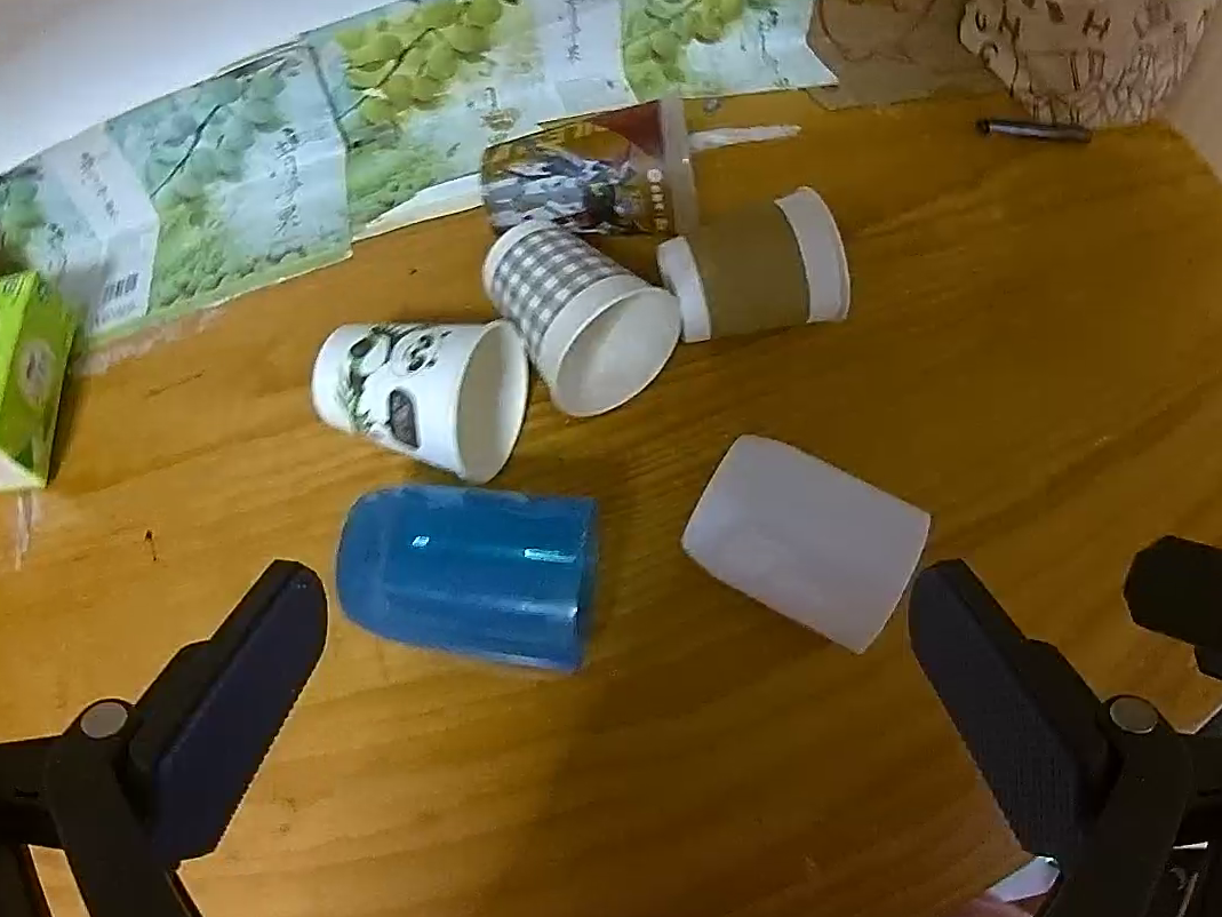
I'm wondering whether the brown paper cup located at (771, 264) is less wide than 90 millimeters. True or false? true
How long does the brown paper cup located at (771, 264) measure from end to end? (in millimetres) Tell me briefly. I'd guess 83 millimeters.
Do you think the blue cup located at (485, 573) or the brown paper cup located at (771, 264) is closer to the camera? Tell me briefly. The blue cup is nearer the lens.
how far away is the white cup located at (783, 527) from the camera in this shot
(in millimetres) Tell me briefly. About 258 millimeters from the camera.
